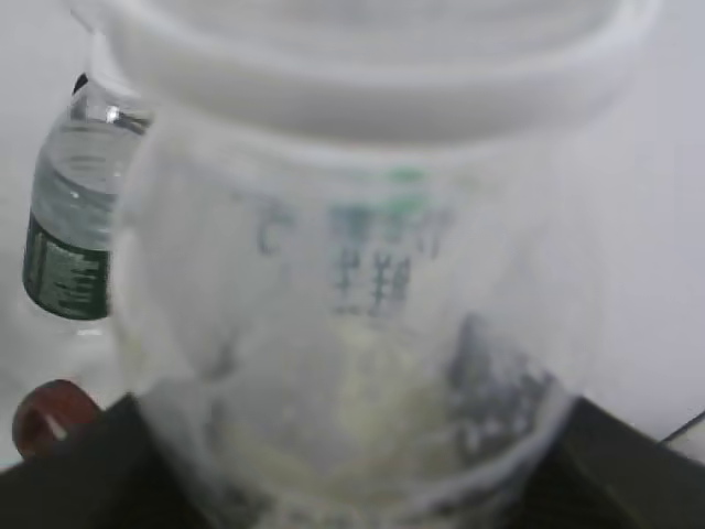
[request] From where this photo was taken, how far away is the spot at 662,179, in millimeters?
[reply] Approximately 299 mm.
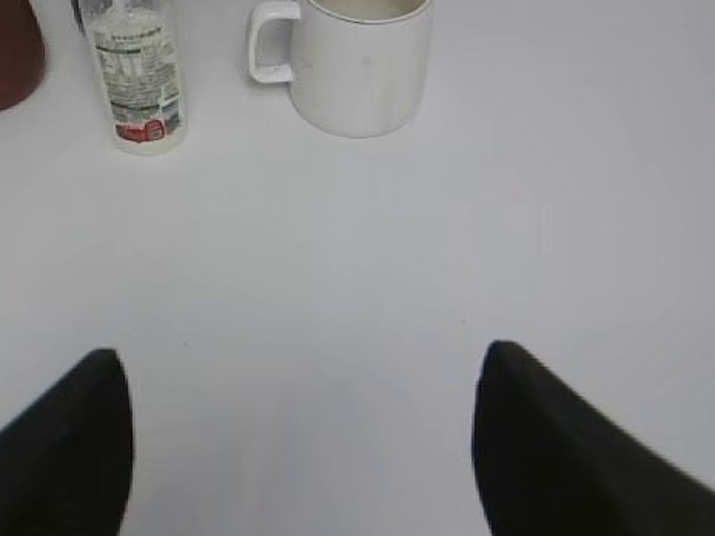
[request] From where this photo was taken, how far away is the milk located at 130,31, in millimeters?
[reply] Approximately 385 mm.
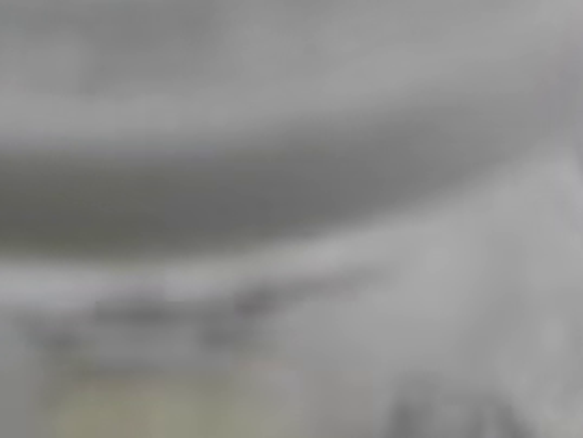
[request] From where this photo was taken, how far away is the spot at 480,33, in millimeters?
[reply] Approximately 223 mm.
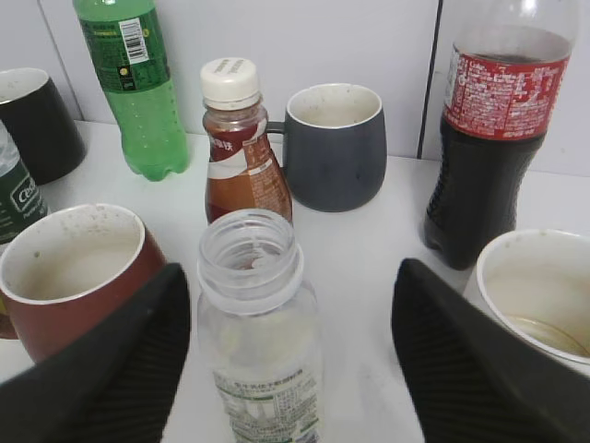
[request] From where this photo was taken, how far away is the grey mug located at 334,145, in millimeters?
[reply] Approximately 333 mm.
